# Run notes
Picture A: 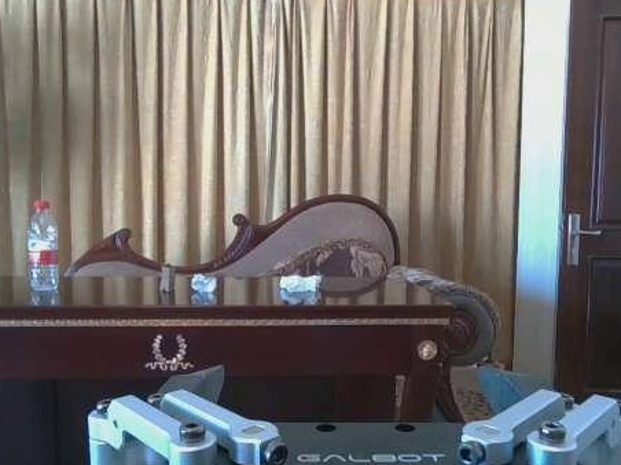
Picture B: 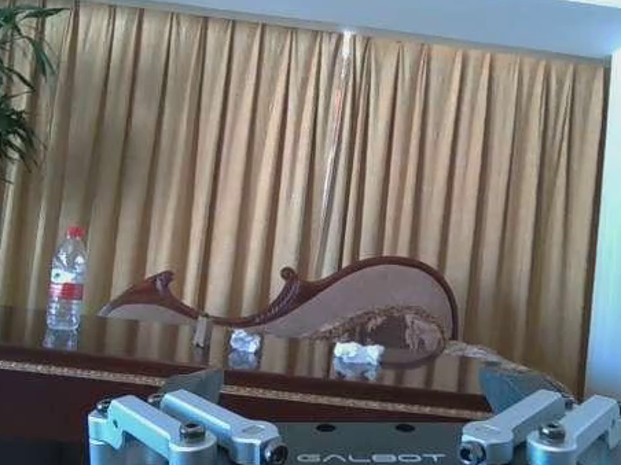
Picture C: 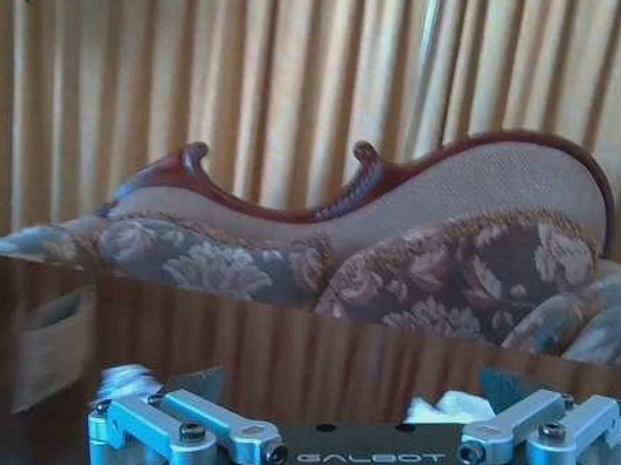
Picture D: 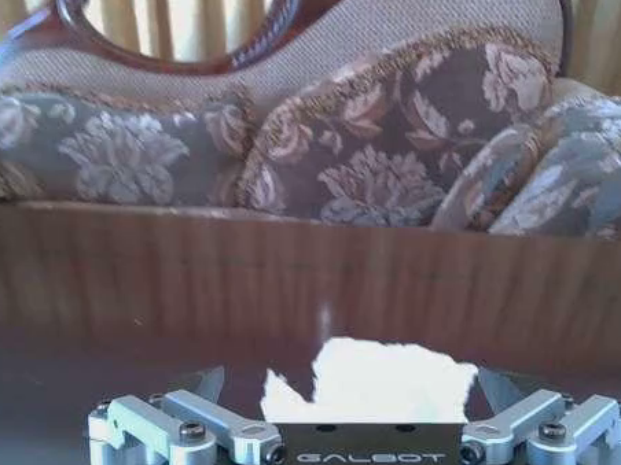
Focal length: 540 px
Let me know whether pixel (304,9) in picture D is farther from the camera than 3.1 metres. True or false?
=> False
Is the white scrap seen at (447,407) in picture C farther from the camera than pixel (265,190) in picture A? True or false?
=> False
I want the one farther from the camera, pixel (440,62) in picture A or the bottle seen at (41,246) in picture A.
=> Pixel (440,62) in picture A
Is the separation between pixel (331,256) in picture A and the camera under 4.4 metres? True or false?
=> True
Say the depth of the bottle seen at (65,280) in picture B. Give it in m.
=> 1.05 metres
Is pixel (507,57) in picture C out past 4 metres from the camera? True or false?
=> False
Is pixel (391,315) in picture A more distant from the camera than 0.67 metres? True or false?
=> True
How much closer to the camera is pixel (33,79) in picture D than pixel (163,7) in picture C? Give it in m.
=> 0.84 metres
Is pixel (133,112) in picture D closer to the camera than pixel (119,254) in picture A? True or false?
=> True
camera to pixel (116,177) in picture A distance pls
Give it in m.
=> 3.13 metres
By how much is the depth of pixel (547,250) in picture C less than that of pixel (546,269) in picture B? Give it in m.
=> 1.65 metres
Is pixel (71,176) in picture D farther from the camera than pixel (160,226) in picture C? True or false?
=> False
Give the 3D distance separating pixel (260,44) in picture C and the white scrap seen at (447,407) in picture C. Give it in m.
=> 2.07 metres
